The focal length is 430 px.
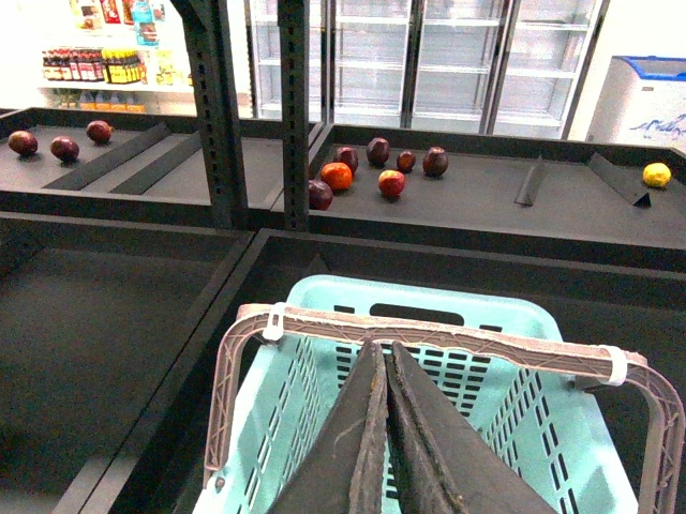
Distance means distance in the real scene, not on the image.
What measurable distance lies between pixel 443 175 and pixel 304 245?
0.715 m

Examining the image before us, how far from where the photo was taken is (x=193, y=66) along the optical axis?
72.1 cm

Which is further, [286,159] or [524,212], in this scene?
[524,212]

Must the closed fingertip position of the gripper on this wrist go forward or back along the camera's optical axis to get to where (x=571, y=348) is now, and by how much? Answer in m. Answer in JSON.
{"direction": "forward", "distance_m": 0.153}

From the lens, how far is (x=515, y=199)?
1.215 meters

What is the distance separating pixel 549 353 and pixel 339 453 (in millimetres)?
224

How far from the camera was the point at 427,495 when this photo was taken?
0.221 feet

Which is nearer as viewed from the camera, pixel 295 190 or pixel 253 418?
pixel 253 418

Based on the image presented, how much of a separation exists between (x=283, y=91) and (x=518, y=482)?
0.740 meters

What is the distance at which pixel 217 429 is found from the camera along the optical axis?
0.289 metres

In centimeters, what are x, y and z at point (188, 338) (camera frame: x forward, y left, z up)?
(60.4, 21.9, -10.9)

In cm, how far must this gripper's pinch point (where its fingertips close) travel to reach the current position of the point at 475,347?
17.6

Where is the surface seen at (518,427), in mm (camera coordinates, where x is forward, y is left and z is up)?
(449, -186, -175)

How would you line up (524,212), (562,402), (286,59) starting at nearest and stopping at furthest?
(562,402) < (286,59) < (524,212)

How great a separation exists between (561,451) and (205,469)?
0.287 metres

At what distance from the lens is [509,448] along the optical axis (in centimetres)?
45.7

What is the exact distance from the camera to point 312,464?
0.204 ft

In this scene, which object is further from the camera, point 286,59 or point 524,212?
point 524,212

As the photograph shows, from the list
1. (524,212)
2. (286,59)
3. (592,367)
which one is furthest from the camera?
(524,212)

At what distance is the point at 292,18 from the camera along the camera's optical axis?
2.131 feet

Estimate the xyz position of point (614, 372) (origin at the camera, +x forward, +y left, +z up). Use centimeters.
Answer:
(24.4, -15.7, -6.3)

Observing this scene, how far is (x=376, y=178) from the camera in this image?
135.0cm

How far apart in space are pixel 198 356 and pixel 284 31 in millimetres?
504

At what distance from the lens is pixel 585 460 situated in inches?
12.76

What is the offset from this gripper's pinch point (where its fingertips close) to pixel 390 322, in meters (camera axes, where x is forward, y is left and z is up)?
(0.170, -0.022, -0.017)

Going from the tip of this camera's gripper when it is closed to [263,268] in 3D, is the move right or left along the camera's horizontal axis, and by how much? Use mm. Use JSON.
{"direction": "left", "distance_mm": 161}

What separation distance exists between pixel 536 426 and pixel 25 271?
3.149 ft
